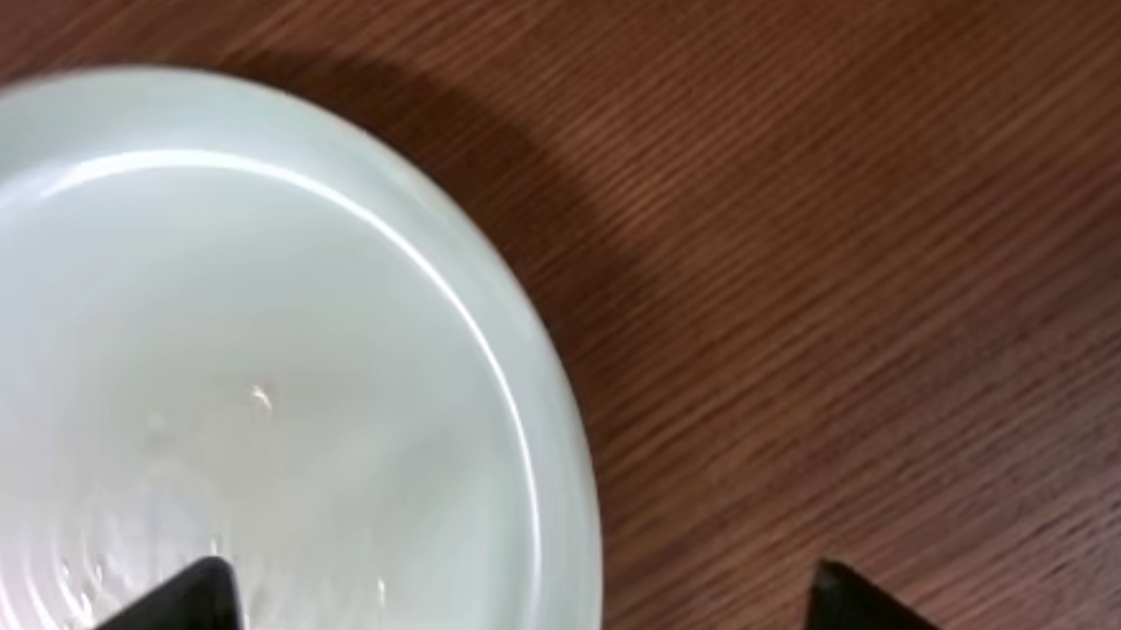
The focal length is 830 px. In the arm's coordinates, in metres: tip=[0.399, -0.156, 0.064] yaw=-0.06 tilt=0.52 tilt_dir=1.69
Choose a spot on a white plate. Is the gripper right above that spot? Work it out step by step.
White plate: at (141, 339)
Going straight down, the gripper lands at: (554, 510)
Error right in the picture ≈ -0.089 m
Error up in the picture ≈ 0.032 m
Picture right, in the arm's axes = (cos(yaw), sin(yaw)) = (cos(-0.06), sin(-0.06)) = (0.998, -0.060)
Picture up, in the arm's axes = (-sin(yaw), cos(yaw)) = (0.060, 0.998)
Move = error right × picture right + error up × picture up = -0.089 × (0.998, -0.060) + 0.032 × (0.060, 0.998) = (-0.087, 0.037) m
New position = tip + move = (0.399, -0.156) + (-0.087, 0.037) = (0.312, -0.119) m
Distance to move = √((-0.087)² + 0.037²) = 0.095 m
Lined up (within 0.02 m)? 0.095 ≥ 0.02, so no
